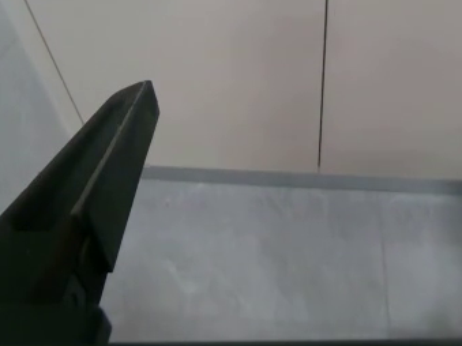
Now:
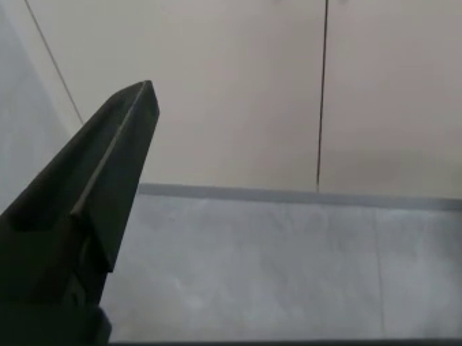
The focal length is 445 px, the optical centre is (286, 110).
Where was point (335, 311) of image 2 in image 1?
[338, 297]
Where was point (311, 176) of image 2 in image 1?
[312, 159]
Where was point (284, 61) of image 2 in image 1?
[283, 29]
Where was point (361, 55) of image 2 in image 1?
[366, 21]
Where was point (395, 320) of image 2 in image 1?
[401, 307]
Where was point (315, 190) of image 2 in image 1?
[316, 171]
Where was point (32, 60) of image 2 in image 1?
[16, 29]
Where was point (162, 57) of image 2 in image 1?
[154, 25]
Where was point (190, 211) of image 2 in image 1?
[186, 196]
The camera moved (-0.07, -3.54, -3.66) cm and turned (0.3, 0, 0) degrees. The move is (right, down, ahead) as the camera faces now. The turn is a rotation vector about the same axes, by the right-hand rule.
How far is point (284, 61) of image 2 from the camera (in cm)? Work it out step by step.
In image 1: (283, 29)
Lens distortion: small
With the camera's turn undone = (283, 29) rotated by (-0.3, 0, 0) degrees = (283, 31)
Disparity in y = 31 - 61 = -30 px
Pixels from centre = 31 - 110 = -79 px
Depth = (focal length · move down - pixels from centre · move ahead) / disparity = (445 · (-3.54) - (-79) · (-3.66)) / (-30) = (-1575.3 - 289.14) / (-30) = -1864.44 / (-30) = 62.1 cm
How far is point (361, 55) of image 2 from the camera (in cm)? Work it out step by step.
In image 1: (366, 21)
Lens distortion: small
With the camera's turn undone = (366, 21) rotated by (-0.3, 0, 0) degrees = (366, 23)
Disparity in y = 23 - 55 = -32 px
Pixels from centre = 23 - 110 = -87 px
Depth = (focal length · move down - pixels from centre · move ahead) / disparity = (445 · (-3.54) - (-87) · (-3.66)) / (-32) = (-1575.3 - 318.42) / (-32) = -1893.72 / (-32) = 59.2 cm
